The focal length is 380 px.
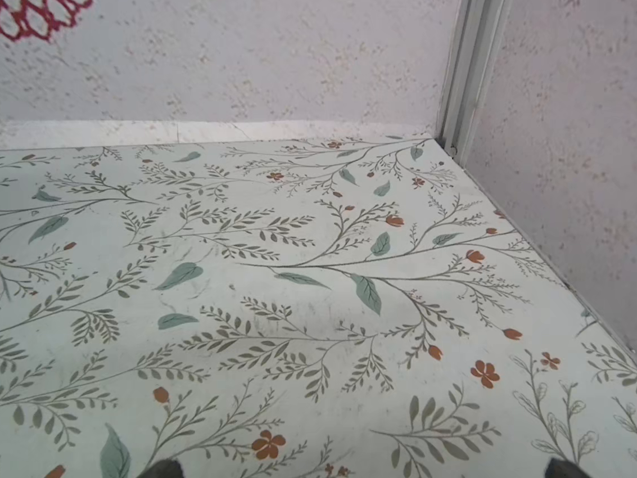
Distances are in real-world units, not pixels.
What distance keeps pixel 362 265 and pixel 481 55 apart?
0.307m

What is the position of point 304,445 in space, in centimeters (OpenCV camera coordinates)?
(-0.6, 9.5, 18.2)

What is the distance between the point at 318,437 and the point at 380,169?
273mm

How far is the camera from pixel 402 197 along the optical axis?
1.163ft

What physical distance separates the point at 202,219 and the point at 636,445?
0.322 meters

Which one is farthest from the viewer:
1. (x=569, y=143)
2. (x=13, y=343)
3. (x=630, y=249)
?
(x=569, y=143)

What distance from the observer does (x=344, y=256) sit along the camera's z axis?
28.8 cm

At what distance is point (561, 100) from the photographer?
0.337m

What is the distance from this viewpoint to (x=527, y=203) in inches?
15.39

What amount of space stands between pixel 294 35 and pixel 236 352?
341 mm

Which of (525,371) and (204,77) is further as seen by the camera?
(204,77)

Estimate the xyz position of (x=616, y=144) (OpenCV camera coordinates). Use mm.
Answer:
(243, -72, 284)

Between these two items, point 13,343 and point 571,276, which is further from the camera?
point 571,276

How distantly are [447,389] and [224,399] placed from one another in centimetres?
12.2

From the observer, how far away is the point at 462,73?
0.451 m

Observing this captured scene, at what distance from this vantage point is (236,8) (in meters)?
0.412

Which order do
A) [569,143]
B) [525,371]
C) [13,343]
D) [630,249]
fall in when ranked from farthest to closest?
[569,143] > [630,249] > [13,343] > [525,371]

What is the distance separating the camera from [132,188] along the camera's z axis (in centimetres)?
35.7

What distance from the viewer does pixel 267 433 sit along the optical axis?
18.7 cm

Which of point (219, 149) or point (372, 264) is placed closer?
point (372, 264)

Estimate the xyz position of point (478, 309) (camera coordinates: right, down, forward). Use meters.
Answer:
(0.111, 0.045, 0.247)

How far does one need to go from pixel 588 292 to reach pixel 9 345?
425 mm

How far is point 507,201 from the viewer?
42.3 centimetres
